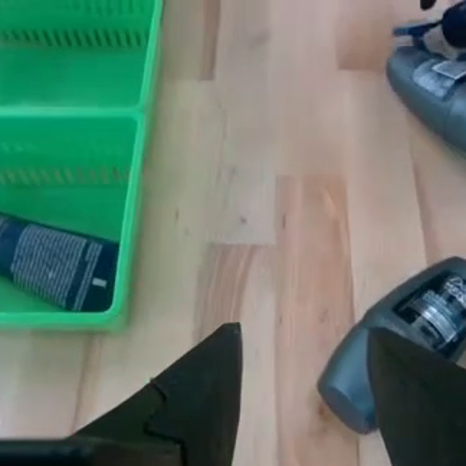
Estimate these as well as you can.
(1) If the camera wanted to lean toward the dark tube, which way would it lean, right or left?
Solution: left
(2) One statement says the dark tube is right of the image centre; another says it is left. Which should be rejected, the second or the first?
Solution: the first
